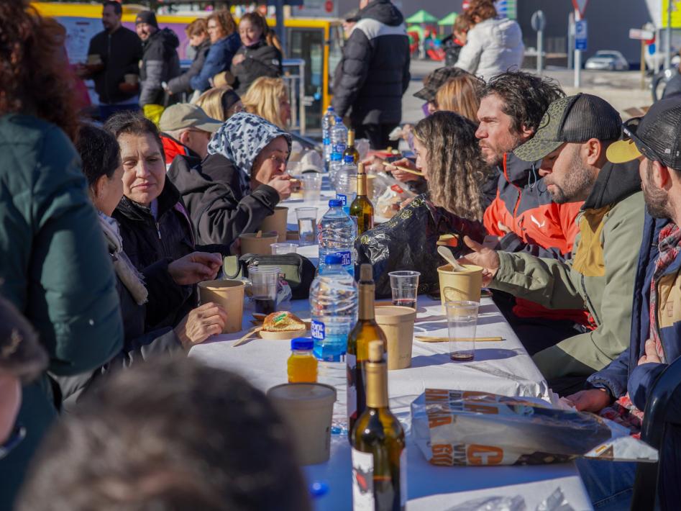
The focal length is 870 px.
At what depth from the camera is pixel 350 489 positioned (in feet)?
5.39

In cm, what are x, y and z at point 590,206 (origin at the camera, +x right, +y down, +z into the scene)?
(94, -18, 324)

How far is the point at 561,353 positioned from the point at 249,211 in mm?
1698

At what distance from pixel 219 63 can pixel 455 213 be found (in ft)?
18.1

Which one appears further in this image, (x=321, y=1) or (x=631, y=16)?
(x=631, y=16)

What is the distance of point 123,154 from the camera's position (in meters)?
3.63

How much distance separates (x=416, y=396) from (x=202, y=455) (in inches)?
61.3

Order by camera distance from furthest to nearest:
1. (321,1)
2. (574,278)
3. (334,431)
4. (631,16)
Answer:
(631,16), (321,1), (574,278), (334,431)

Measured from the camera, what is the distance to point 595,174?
3667mm

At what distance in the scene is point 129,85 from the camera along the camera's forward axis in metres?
9.89

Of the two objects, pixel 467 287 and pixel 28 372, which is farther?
pixel 467 287

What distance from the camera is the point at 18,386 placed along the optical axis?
1257mm

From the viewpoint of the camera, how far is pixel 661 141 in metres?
2.60

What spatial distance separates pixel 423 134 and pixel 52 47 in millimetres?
3053

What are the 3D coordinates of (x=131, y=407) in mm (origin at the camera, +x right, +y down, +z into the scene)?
(-164, 119, 688)

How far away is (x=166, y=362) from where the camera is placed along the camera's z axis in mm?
764

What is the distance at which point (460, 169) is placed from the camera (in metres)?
4.49

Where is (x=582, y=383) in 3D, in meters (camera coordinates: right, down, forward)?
(0.89, 0.47, 3.18)

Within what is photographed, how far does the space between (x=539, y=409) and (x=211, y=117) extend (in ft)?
15.1

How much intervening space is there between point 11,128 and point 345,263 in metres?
1.47

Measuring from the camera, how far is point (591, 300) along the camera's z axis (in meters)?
3.41

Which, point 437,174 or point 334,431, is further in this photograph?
point 437,174

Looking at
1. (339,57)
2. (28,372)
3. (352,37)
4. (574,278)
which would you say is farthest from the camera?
(339,57)
